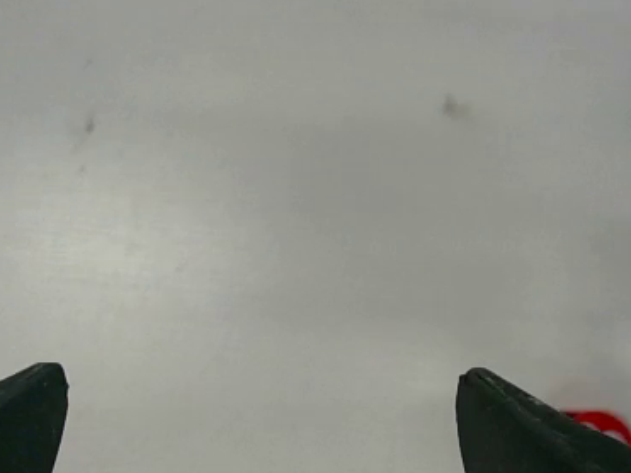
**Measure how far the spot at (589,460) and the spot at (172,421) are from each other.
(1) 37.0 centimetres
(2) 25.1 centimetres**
2

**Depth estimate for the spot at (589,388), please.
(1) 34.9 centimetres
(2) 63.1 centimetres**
1

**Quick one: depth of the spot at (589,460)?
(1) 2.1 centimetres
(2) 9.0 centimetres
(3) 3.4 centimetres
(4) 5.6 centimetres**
2

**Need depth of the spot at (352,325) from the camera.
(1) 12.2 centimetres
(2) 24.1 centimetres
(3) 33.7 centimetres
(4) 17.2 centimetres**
3

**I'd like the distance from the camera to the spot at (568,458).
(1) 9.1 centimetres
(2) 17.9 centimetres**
1

